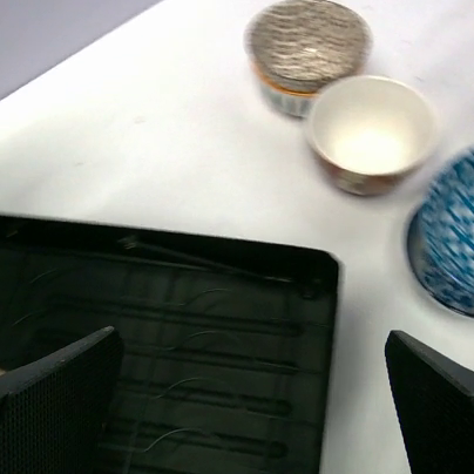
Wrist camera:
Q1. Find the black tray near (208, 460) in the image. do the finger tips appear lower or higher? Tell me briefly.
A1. In the image, the finger tips appear higher than the black tray near (208, 460).

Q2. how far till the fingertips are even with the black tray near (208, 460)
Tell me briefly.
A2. The black tray near (208, 460): 30 millimetres.

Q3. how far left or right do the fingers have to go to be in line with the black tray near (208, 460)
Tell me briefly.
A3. 39 millimetres left to line up with the black tray near (208, 460).

